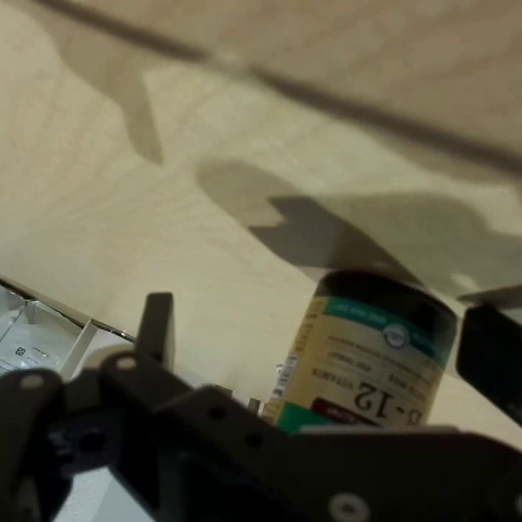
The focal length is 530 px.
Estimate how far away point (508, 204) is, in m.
0.11
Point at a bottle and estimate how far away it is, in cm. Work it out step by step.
Position in the image: (362, 362)
Endpoints: (295, 337), (436, 394)
Apparent size = √((436 - 295)² + (394 - 337)²) = 152 px
Actual size ≈ 4.3 cm
Distance from the camera = focal length · actual size / apparent size = 530 · 4.3 / 152 = 15.0 cm
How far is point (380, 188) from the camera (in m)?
0.12
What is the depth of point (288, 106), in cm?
11.1
